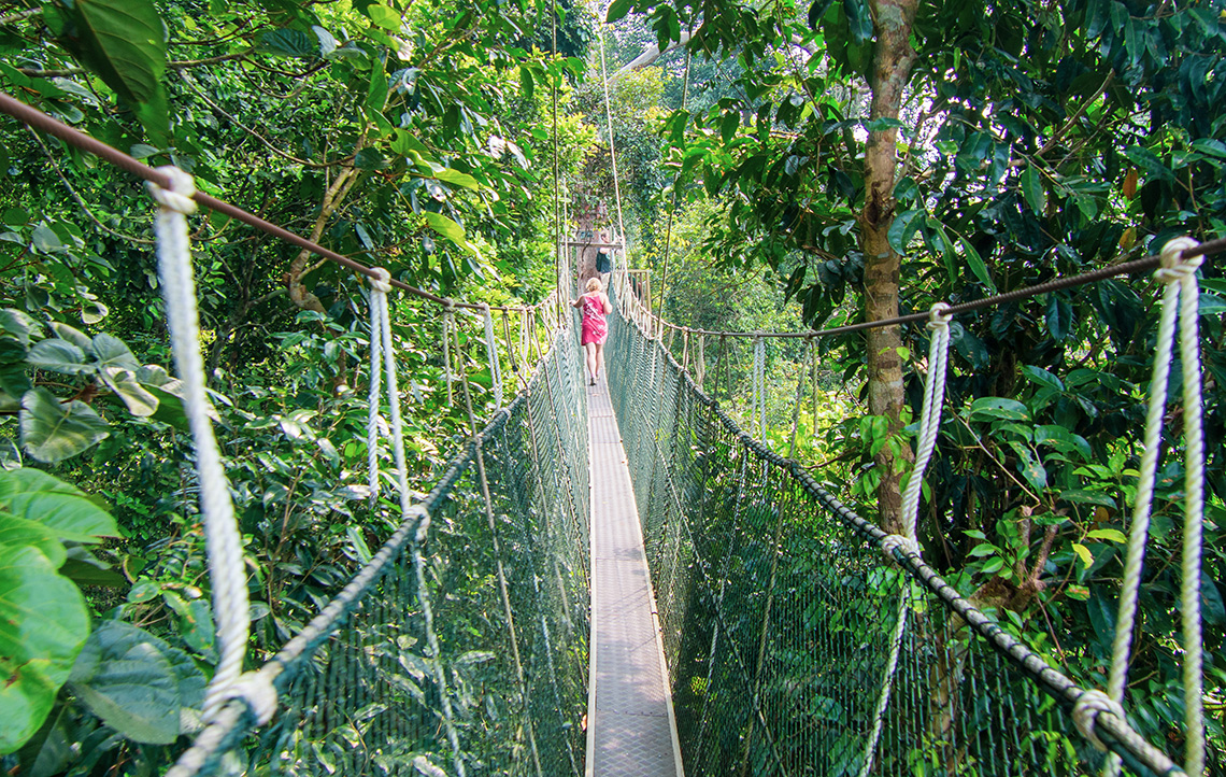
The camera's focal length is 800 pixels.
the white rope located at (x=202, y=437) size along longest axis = 55.0 centimeters
